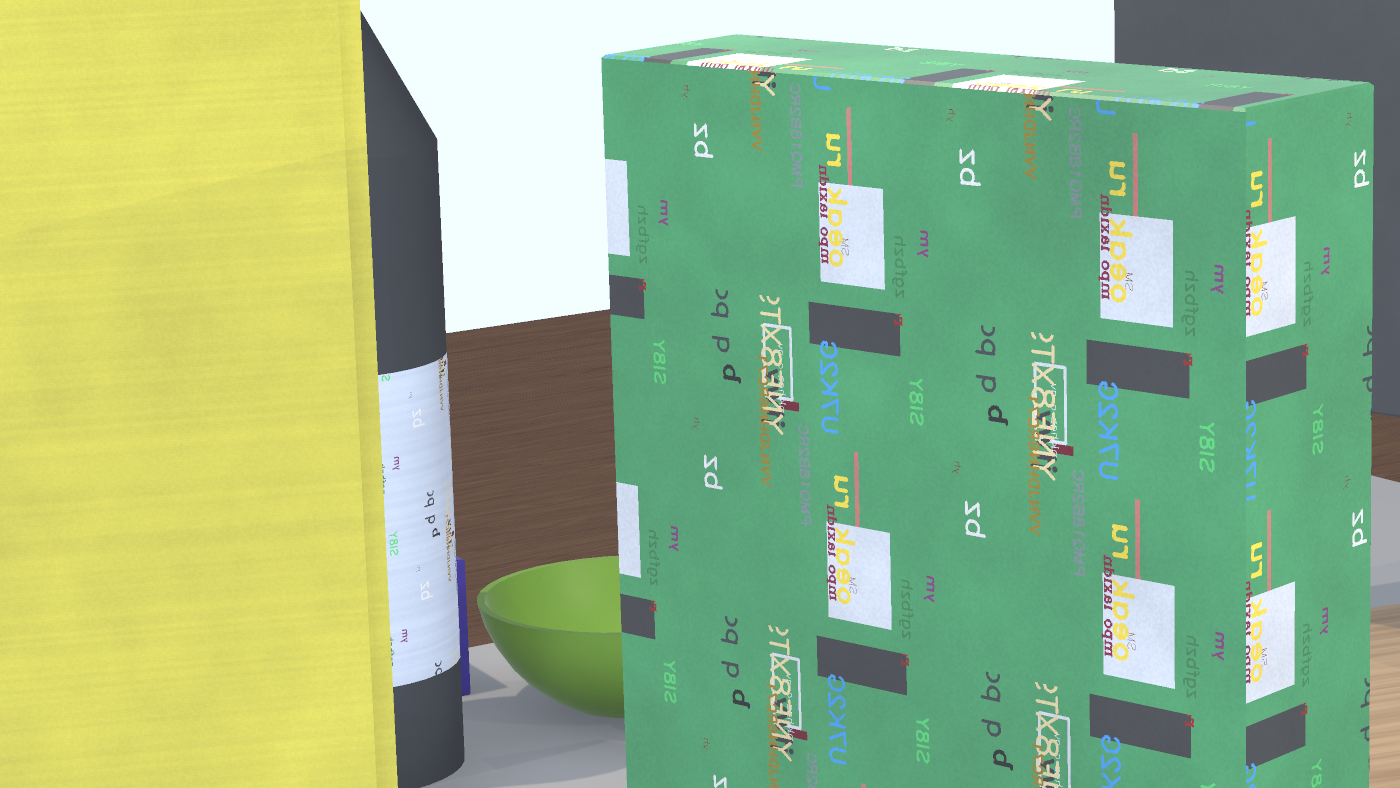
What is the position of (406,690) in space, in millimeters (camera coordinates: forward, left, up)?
(1386, 106, -107)

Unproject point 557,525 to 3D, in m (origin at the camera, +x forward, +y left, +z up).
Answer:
(4.958, 0.184, -0.170)

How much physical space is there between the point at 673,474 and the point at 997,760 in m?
0.116

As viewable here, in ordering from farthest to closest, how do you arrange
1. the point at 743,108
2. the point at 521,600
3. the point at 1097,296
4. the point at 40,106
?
the point at 521,600
the point at 40,106
the point at 743,108
the point at 1097,296

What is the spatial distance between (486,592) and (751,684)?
55.0 cm

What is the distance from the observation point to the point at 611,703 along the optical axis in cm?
145.0

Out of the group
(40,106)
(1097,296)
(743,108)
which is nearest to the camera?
(1097,296)

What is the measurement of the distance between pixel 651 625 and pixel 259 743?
0.130 metres

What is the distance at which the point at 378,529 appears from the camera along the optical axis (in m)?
1.034

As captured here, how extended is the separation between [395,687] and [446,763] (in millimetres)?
41

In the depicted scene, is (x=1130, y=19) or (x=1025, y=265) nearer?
(x=1025, y=265)

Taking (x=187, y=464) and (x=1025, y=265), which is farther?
(x=187, y=464)

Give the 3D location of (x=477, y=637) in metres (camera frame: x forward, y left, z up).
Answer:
(4.440, 0.258, -0.282)

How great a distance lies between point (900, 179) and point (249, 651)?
249 mm

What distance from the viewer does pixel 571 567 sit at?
5.032 feet

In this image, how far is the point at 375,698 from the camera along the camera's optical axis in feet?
3.422

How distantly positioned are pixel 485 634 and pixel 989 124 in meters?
3.613

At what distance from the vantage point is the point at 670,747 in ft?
3.195

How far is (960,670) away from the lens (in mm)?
903

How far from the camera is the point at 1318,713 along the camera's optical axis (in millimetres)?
870

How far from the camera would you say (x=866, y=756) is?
92.8 cm

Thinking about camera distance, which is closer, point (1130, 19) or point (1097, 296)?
point (1097, 296)

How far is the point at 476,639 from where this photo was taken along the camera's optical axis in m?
4.432
